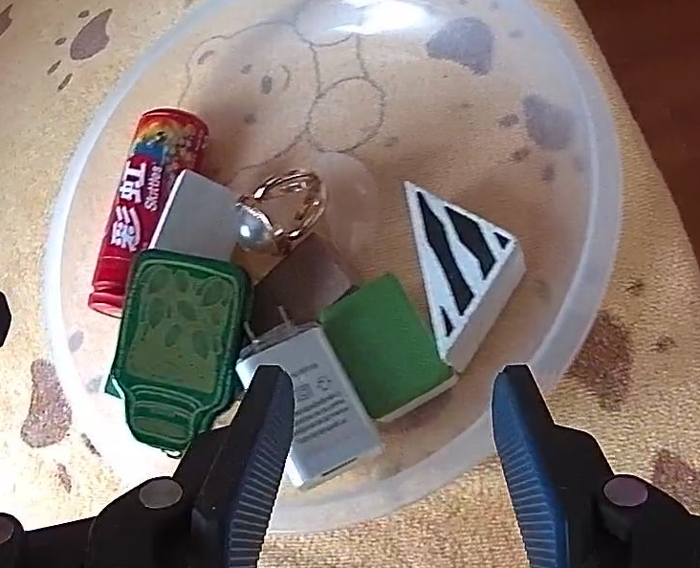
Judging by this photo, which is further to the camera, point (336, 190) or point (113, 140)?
point (113, 140)

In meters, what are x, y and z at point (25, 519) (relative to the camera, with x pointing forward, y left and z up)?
(0.239, 0.158, -0.117)

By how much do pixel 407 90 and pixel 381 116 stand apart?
0.051ft

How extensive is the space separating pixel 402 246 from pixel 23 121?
283mm

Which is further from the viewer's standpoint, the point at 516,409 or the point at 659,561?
the point at 516,409

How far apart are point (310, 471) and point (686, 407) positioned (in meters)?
0.116

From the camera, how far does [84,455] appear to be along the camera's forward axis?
0.236m

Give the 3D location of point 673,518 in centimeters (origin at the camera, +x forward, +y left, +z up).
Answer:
(7.0, -4.5, -3.5)

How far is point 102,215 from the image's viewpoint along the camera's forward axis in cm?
25.2

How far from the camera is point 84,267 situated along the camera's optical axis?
242 mm

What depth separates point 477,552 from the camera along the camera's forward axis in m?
0.169

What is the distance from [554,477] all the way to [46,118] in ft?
1.163

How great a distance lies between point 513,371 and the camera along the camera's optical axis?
0.114m

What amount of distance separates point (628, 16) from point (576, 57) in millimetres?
1030

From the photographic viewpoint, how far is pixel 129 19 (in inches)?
12.92

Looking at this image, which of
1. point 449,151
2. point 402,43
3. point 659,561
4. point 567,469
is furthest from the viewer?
point 402,43

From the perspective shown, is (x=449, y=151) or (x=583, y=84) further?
(x=449, y=151)

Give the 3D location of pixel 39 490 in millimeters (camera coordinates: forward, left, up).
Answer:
(240, 147, -100)

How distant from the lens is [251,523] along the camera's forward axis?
89 millimetres

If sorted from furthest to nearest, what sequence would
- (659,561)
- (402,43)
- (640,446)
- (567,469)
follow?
(402,43) → (640,446) → (567,469) → (659,561)

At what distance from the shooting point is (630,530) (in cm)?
7.0

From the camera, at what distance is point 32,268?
28.6 cm

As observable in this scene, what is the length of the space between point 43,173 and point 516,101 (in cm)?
26.3
